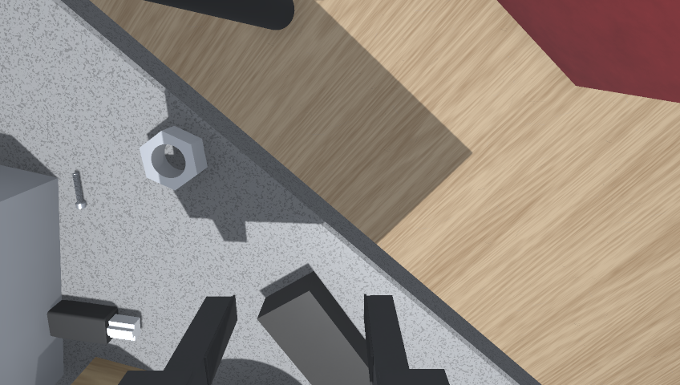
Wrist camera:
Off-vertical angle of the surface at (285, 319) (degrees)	90
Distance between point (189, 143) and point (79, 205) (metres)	0.078
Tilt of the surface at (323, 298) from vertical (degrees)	0
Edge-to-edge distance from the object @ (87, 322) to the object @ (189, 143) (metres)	0.092
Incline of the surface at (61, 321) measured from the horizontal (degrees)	0
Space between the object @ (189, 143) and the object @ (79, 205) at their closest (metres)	0.043
